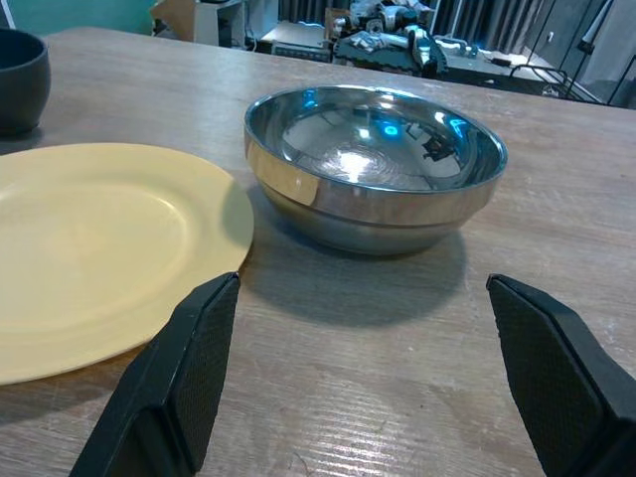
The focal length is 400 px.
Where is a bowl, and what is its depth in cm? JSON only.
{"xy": [377, 165], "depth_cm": 30.1}
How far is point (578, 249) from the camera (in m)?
0.300
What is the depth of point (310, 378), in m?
0.185
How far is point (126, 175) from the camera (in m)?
0.282
